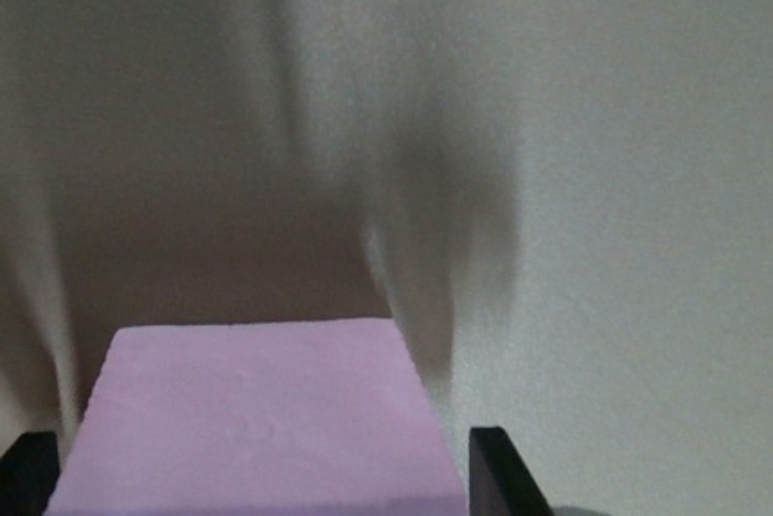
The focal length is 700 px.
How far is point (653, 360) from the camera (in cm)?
17.2
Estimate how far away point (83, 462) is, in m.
0.114
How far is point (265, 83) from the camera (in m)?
0.147
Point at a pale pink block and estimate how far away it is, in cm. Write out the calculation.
Pixel: (257, 468)
Edges: (65, 466), (453, 466)
Apparent size = 453 - 65 = 388 px
Physical size ≈ 6.4 cm
Depth = focal length · physical size / apparent size = 700 · 6.4 / 388 = 11.5 cm
